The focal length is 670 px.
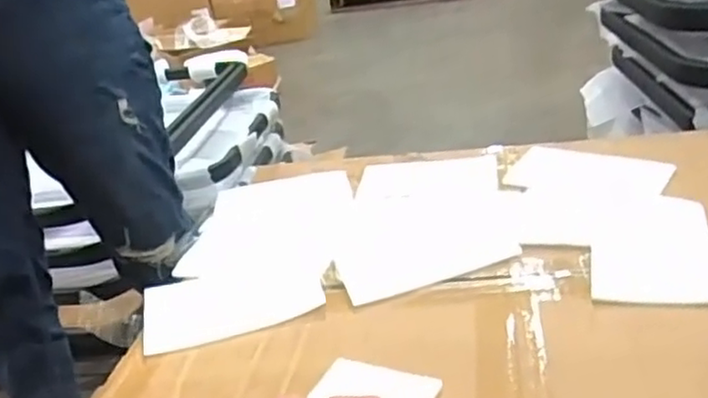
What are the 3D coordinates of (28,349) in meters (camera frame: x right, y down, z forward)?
(-0.488, 0.225, 1.003)

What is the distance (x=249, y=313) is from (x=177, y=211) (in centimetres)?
45.8

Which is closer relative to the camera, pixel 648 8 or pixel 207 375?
pixel 207 375

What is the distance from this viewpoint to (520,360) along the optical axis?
44.2 centimetres

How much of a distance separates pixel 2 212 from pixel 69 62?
9.02 inches

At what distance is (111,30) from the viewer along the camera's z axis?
81.6 centimetres

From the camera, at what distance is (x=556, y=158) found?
69.1 centimetres

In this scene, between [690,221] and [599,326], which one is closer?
[599,326]

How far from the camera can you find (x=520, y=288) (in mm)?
511

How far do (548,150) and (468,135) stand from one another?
162.7cm

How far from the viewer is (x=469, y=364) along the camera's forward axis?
0.449 m

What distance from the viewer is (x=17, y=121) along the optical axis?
2.719 ft

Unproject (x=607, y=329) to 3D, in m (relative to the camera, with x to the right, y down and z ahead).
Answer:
(0.169, 0.087, 0.446)

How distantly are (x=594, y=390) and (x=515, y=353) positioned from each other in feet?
0.202

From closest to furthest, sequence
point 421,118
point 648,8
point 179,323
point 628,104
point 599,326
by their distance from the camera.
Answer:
point 599,326 < point 179,323 < point 648,8 < point 628,104 < point 421,118

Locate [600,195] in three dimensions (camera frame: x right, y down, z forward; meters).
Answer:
(0.226, -0.003, 0.615)

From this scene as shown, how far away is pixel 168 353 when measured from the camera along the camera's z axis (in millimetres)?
517

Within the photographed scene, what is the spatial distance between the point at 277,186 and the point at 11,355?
558 millimetres

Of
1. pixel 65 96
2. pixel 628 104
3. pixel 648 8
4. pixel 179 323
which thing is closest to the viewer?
pixel 179 323

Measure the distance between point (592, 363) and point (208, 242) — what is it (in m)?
0.376

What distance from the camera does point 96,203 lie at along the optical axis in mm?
928

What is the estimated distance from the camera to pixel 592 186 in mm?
631

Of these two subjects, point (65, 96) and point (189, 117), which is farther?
point (189, 117)
